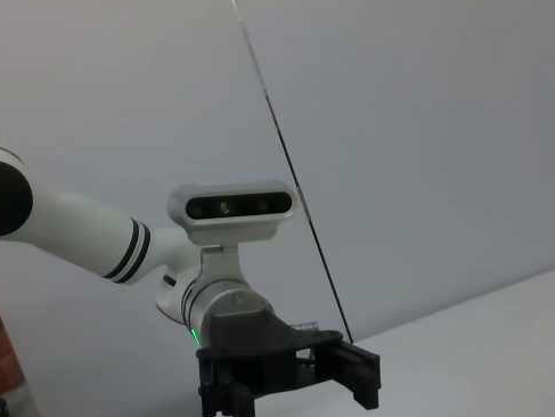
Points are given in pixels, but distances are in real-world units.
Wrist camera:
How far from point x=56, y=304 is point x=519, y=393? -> 0.564 meters
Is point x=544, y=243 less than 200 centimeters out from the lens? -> yes
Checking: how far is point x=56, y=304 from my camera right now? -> 0.877 meters
